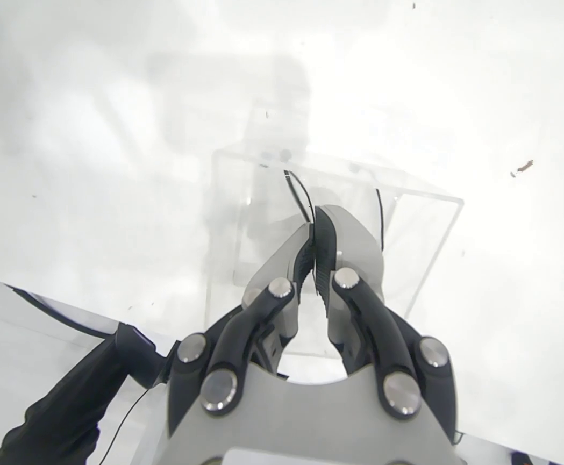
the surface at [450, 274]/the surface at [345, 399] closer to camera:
The surface at [345, 399]
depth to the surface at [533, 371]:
0.187 m
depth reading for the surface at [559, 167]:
0.112 m
